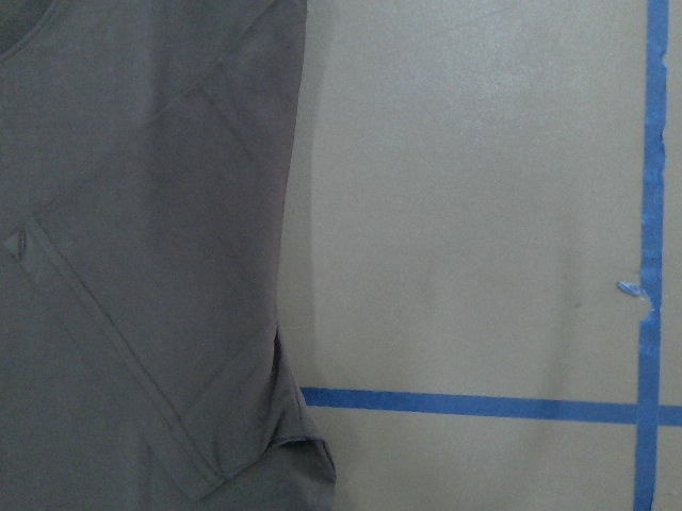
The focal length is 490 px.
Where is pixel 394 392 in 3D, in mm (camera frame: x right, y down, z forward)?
(27, 71, 251)

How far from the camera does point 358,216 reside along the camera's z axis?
25.4cm

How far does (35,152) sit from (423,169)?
21.1 centimetres

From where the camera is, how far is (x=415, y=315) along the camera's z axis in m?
0.250

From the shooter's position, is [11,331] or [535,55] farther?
[11,331]

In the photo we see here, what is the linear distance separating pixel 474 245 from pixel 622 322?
8.0cm

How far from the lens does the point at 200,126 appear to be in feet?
0.857

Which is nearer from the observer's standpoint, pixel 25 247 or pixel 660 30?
pixel 660 30

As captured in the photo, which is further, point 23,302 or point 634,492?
point 23,302

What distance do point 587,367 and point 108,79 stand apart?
29.1 cm

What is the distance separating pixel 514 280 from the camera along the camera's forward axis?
0.246 meters

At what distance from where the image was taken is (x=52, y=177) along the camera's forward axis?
0.268m

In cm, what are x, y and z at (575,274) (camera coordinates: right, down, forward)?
(11.5, 1.0, 24.3)

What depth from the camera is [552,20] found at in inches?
9.70

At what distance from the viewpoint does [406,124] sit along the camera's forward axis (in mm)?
253

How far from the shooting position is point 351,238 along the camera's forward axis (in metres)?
0.254

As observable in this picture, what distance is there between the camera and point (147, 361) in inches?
10.17

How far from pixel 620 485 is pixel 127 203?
0.944 feet

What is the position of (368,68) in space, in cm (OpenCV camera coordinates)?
(1.3, -9.6, 25.5)

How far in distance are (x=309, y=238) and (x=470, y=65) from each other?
12.0cm

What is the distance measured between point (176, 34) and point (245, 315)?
15.5 centimetres
